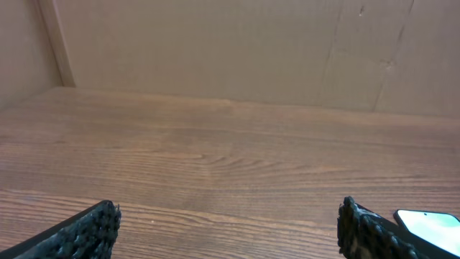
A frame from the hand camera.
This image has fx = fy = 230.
**How much left-right adjustment before the fingers are lined up with the phone?**
10.1 inches to the right.

**Given the gripper's current pointing direction, how far ahead of the fingertips is the phone?**
5.4 inches.

**vertical gripper-frame offset to the phone?**
6.4 inches down.

